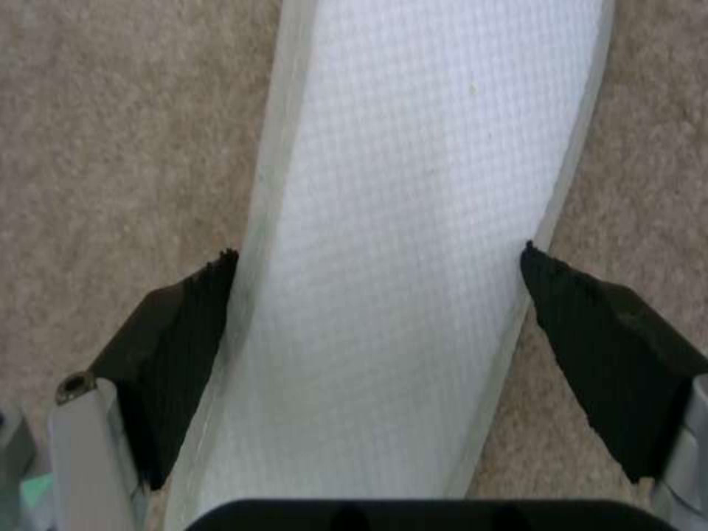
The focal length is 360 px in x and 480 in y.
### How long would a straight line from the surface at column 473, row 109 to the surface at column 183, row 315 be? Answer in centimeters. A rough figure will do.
10 centimeters

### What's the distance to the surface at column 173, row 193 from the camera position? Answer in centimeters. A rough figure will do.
14 centimeters

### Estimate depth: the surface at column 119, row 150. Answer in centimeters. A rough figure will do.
14 centimeters

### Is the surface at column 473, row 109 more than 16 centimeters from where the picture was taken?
No

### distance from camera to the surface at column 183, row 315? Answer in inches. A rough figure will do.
4 inches

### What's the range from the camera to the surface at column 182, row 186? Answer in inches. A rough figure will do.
6 inches

